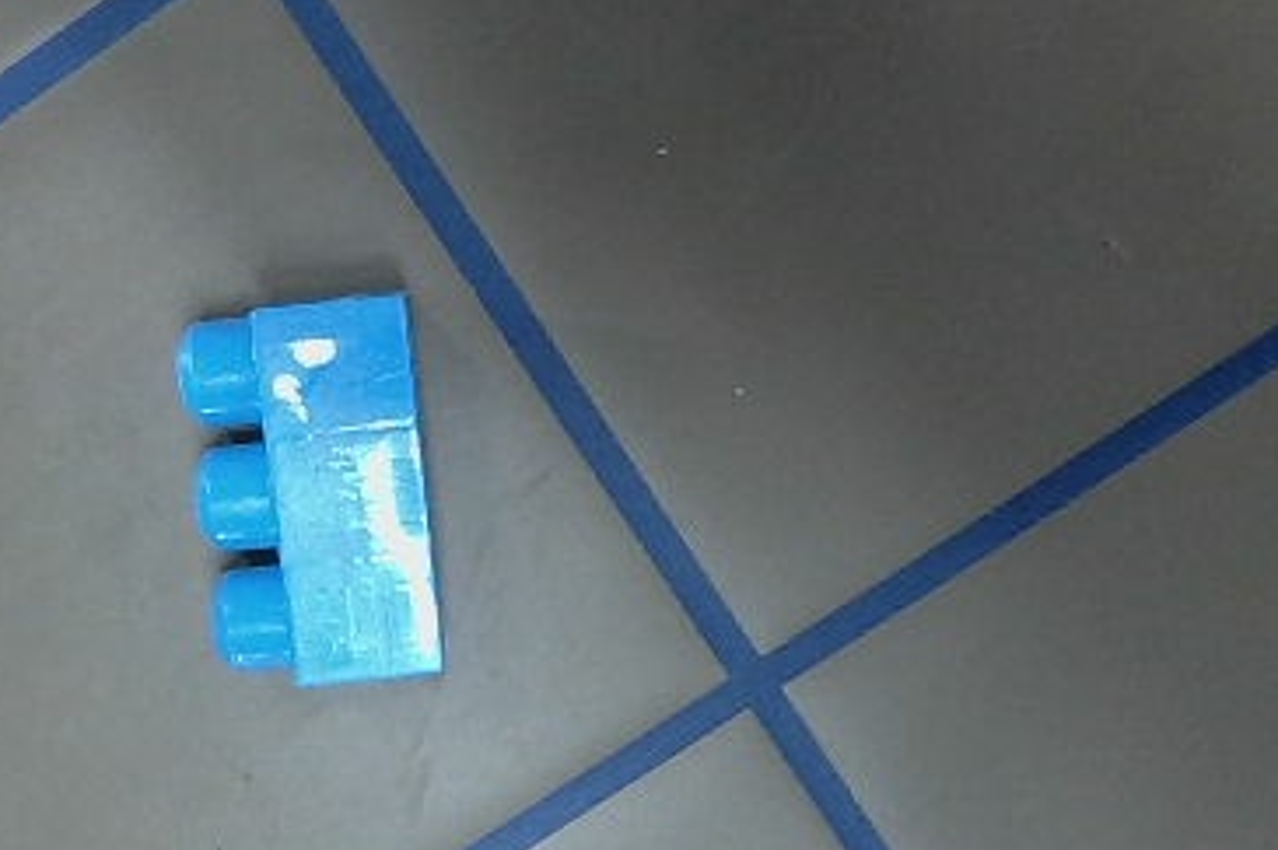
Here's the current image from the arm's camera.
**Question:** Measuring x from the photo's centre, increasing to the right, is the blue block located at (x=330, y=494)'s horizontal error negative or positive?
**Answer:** negative

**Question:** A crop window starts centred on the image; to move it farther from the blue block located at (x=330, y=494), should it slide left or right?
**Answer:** right

